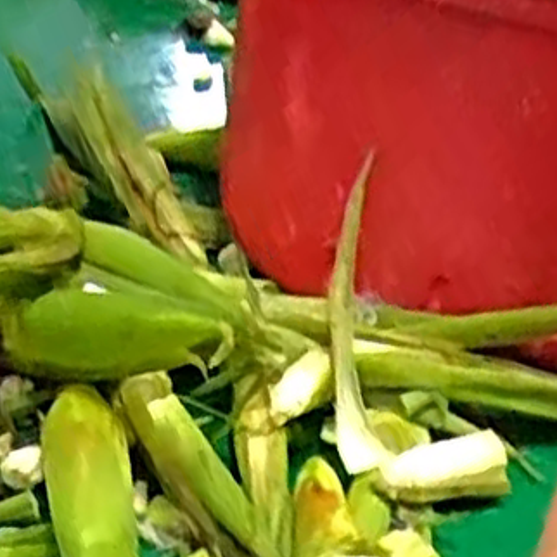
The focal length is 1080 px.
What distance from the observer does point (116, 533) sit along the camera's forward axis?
0.518m

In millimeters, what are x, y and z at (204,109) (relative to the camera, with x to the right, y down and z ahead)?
(-75, -170, 1119)

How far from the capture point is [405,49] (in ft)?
2.258

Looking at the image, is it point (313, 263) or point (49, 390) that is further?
point (313, 263)

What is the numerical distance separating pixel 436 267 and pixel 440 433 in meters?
0.118

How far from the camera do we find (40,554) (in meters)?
0.565

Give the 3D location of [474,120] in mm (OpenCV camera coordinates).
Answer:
(124, -99, 702)

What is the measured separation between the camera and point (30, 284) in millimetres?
683

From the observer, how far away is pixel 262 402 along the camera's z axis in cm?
65.6

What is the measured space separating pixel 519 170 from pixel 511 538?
236mm

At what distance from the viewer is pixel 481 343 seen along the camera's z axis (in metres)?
0.686

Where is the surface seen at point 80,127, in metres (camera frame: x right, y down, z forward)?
(-0.168, -0.127, 0.923)

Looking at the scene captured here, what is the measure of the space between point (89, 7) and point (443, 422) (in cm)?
75.5

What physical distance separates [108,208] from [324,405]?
25.7 centimetres

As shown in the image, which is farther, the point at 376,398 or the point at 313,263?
the point at 313,263

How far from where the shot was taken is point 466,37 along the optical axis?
0.685m

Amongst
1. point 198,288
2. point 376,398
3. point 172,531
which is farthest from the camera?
point 198,288

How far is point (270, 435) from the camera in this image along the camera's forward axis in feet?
2.111

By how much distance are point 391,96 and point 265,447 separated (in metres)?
0.237

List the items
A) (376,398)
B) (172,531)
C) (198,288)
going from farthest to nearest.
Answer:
(198,288) > (376,398) > (172,531)

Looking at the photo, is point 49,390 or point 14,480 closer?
point 14,480

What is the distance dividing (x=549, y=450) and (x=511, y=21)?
26.7cm

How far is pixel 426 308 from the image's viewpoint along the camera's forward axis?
72.8 centimetres
